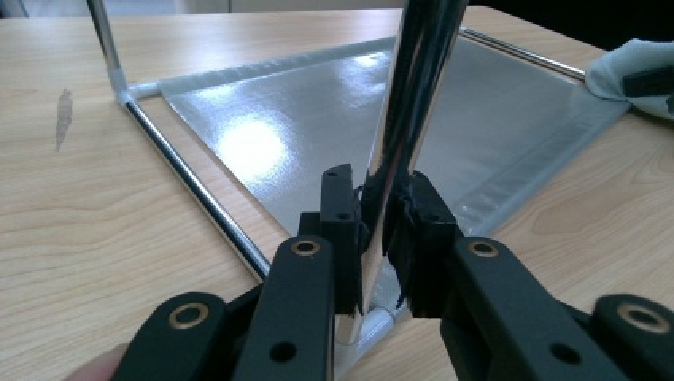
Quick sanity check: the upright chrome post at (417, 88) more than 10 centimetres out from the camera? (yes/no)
No.
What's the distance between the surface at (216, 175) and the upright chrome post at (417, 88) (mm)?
I get 176 millimetres.
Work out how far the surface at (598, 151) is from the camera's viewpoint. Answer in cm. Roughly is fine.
Approximately 30 centimetres.
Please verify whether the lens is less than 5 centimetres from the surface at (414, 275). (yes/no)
No.
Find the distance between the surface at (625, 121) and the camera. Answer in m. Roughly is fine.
0.35 metres or so.
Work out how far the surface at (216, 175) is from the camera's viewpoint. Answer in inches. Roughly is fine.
That's 9 inches.
